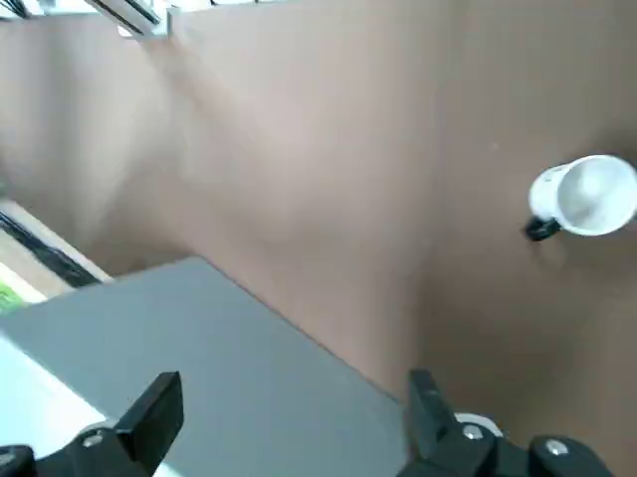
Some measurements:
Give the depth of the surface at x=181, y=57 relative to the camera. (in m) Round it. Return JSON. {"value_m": 0.60}
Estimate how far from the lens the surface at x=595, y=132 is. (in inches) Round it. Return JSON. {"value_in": 21}
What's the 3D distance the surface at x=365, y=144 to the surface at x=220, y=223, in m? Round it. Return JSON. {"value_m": 0.26}
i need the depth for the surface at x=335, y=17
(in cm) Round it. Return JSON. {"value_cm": 56}
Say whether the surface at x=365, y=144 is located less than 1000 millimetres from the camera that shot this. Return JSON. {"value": true}
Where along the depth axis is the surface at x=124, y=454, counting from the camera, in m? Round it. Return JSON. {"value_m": 0.09}
